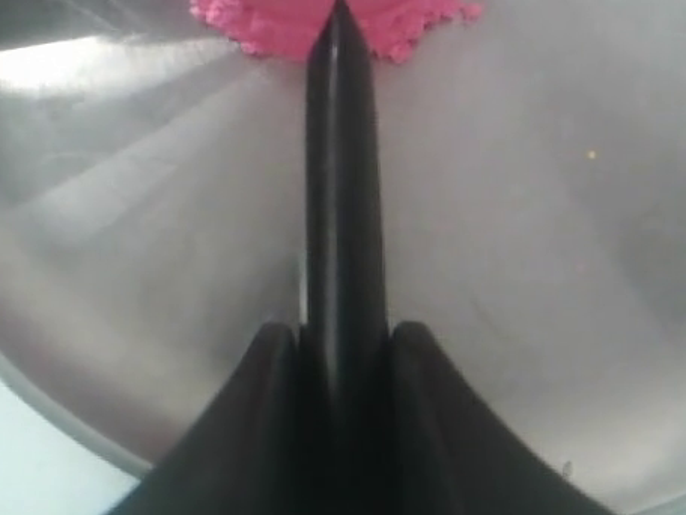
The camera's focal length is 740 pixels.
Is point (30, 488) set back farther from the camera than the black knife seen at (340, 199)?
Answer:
yes
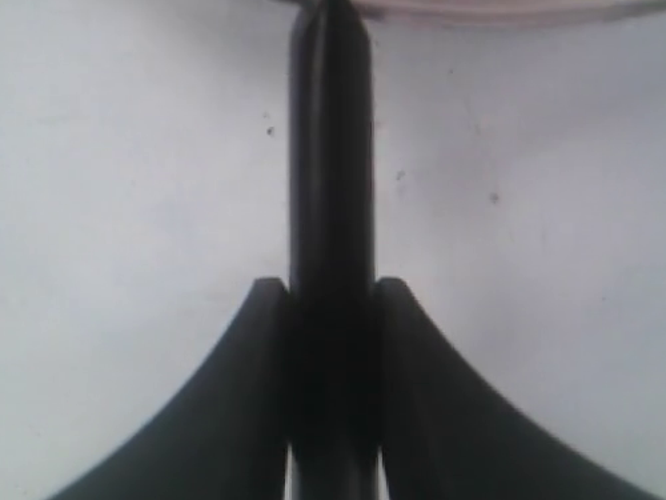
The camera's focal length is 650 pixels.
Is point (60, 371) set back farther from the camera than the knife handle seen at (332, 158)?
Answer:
yes
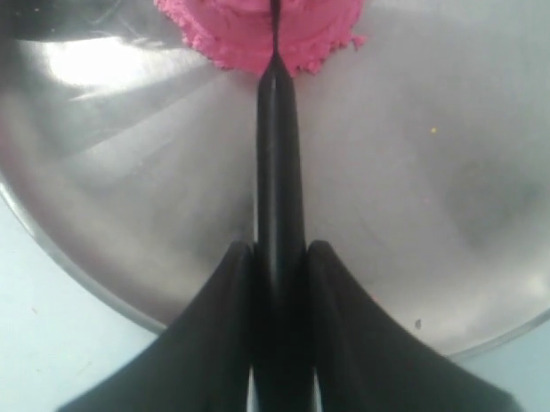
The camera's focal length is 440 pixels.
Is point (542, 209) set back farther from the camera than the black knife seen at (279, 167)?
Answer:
yes
